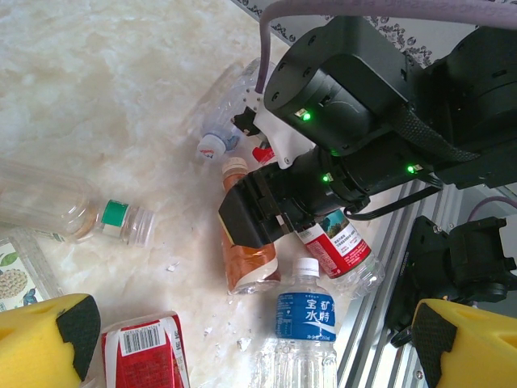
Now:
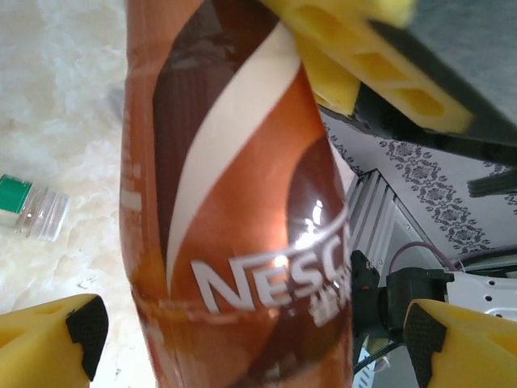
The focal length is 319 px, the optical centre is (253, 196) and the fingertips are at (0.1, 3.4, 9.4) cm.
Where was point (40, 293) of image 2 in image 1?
[141, 277]
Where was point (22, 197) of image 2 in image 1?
[122, 215]
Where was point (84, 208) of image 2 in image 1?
[161, 211]
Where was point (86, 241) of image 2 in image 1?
[166, 235]
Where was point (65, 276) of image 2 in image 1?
[156, 263]
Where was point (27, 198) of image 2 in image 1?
[125, 215]
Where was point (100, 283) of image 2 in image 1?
[182, 266]
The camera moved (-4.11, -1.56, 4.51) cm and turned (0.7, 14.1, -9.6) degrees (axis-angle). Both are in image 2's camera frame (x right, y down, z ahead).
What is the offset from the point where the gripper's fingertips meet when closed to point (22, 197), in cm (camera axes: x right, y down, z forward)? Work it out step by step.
Match in image 1: (122, 215)
Lens distortion: small
Corrected for the turn = (122, 215) rotated by (-0.7, -14.1, 9.6) degrees = (16, 189)
Disparity in y = 189 - 197 = -8 px, too small to triangulate
Depth by eye ≈ 22.4 cm
Right of the camera ≈ -16.5 cm
Down from the camera ≈ 0.1 cm
Offset = (right, down, depth) - fingertips = (-16.5, 0.1, 22.4) - (0.1, 3.4, 9.4) = (-16.6, -3.3, 13.0) cm
Would closing now pinch that exact spot? no
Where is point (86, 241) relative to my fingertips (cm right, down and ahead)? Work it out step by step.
Match in image 1: (166, 235)
Lens distortion: small
Corrected for the turn = (166, 235) rotated by (-0.7, -14.1, 9.6) degrees = (67, 220)
Disparity in y = 220 - 241 = -21 px
Pixels from centre = 220 - 196 = 24 px
Depth = (focal length × move down - pixels from centre × move ahead) / disparity = (319 × (-1.56) - 24 × 4.51) / (-21) = (-497.64 - 108.24) / (-21) = -605.88 / (-21) = 28.9 cm
Right of the camera ≈ -15.3 cm
Down from the camera ≈ 4.1 cm
Offset = (right, down, depth) - fingertips = (-15.3, 4.1, 28.9) - (0.1, 3.4, 9.4) = (-15.4, 0.7, 19.5) cm
Would closing now pinch that exact spot? no
